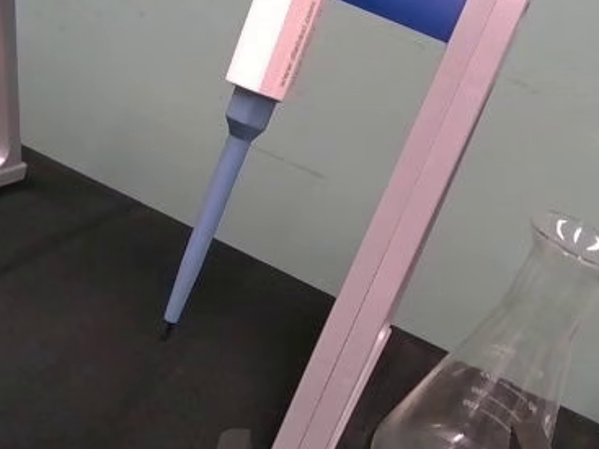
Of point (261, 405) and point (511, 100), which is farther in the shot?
point (511, 100)

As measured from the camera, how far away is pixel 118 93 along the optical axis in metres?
0.78

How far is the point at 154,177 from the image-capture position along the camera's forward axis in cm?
80.0

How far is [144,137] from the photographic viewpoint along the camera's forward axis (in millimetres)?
786

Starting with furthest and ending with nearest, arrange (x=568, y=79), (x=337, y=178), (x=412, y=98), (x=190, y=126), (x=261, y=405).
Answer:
1. (x=190, y=126)
2. (x=337, y=178)
3. (x=412, y=98)
4. (x=568, y=79)
5. (x=261, y=405)

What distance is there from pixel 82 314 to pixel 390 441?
0.589ft

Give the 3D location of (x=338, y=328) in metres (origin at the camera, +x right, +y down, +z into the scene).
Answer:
(0.016, 0.042, 0.258)

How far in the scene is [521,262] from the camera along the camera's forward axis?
0.64 meters

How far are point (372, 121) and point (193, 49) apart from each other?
22.0 cm

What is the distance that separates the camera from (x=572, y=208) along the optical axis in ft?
1.98

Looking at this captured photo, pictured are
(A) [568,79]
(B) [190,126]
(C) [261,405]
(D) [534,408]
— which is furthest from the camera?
(B) [190,126]

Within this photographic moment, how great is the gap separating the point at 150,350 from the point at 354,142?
1.284 ft

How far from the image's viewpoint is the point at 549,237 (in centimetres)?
24.6

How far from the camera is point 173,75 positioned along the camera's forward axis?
0.74m

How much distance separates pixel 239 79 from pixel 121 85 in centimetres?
58.3

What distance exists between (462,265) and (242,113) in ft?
1.55

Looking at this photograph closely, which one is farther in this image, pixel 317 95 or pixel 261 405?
pixel 317 95

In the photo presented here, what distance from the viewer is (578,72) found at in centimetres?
56.7

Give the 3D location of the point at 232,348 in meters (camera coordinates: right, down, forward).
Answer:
(-0.038, 0.071, 0.369)

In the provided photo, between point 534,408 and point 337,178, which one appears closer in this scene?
point 534,408

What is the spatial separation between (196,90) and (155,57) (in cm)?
6.1

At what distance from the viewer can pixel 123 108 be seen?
0.78m

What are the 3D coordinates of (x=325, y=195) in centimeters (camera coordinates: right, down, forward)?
(3.0, -3.3, 71.4)
